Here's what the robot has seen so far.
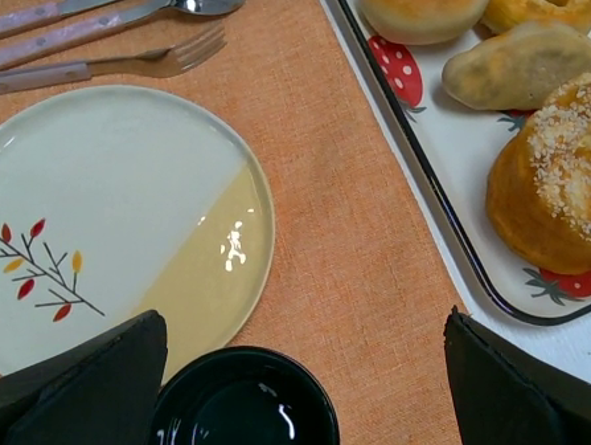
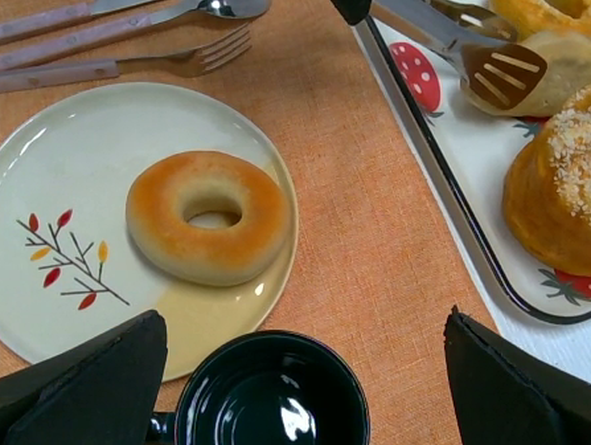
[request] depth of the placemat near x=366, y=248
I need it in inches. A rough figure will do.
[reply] approx. 14 in
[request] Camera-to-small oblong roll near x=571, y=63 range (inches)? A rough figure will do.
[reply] approx. 15 in
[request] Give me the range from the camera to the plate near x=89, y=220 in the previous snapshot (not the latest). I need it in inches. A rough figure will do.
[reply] approx. 13 in
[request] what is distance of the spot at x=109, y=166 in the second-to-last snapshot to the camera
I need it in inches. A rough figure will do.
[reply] approx. 14 in
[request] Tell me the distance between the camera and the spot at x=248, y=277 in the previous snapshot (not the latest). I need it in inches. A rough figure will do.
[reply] approx. 13 in
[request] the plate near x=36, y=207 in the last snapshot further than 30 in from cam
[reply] no
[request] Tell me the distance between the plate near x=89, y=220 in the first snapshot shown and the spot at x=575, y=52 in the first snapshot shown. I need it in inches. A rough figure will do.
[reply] approx. 14 in
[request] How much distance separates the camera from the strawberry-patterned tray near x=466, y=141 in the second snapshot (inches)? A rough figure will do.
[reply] approx. 16 in
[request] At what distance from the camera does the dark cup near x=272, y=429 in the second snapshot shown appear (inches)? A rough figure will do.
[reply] approx. 12 in
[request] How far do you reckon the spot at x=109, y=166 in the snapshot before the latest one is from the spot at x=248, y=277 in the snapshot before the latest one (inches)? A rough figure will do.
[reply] approx. 5 in
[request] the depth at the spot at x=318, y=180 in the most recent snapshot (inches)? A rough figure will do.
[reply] approx. 14 in
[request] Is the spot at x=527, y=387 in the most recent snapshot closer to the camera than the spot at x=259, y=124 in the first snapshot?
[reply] yes
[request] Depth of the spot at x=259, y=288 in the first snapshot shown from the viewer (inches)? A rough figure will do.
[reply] approx. 13 in
